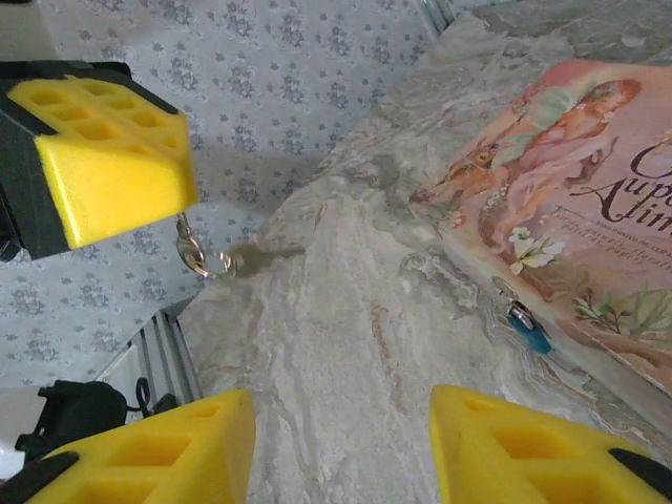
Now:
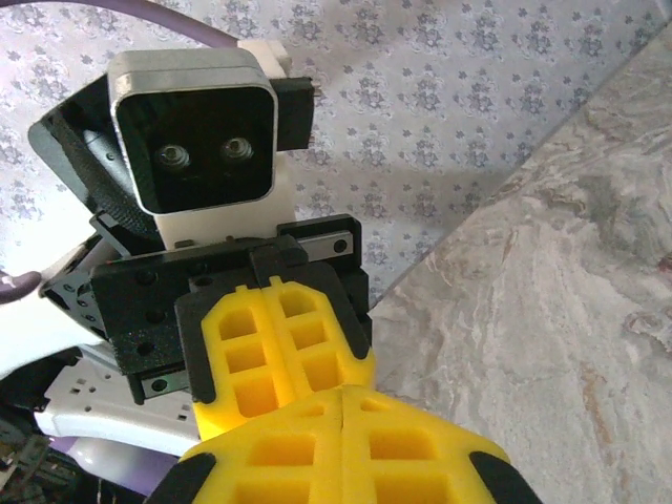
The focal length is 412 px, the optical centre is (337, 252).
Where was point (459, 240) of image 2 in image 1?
[278, 219]
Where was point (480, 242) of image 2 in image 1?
[296, 218]
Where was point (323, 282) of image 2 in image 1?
moved
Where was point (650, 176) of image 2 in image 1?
[420, 152]
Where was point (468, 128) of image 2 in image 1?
[283, 117]
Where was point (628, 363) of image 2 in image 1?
[403, 294]
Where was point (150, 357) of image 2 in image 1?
moved
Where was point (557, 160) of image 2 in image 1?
[357, 144]
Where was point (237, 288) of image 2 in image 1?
moved
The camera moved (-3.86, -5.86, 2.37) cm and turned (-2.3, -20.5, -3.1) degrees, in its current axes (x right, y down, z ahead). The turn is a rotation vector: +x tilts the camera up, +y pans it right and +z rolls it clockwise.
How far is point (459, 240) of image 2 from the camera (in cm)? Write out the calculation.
Match in image 1: (278, 219)
Lens distortion: small
Without the rotation = (278, 219) rotated by (2.3, 20.5, 3.1) degrees = (430, 202)
Shift in y = 202 - 240 = -38 px
Pixels from centre = 202 - 252 = -50 px
Depth = (focal length · move down - pixels from centre · move ahead) / shift = (412 · (-5.86) - (-50) · 2.37) / (-38) = (-2414.32 - (-118.5)) / (-38) = -2295.82 / (-38) = 60.4 cm
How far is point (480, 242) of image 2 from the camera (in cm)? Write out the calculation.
Match in image 1: (296, 218)
Lens distortion: small
Without the rotation = (296, 218) rotated by (2.3, 20.5, 3.1) degrees = (449, 202)
Shift in y = 202 - 242 = -40 px
Pixels from centre = 202 - 252 = -50 px
Depth = (focal length · move down - pixels from centre · move ahead) / shift = (412 · (-5.86) - (-50) · 2.37) / (-40) = (-2414.32 - (-118.5)) / (-40) = -2295.82 / (-40) = 57.4 cm
